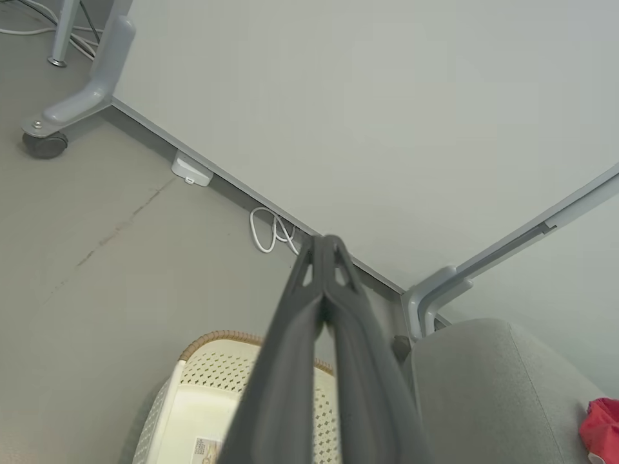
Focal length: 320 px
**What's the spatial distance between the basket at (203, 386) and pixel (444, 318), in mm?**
About 811 millimetres

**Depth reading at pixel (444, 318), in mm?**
About 1029 millimetres

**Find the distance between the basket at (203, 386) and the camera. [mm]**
About 504 millimetres

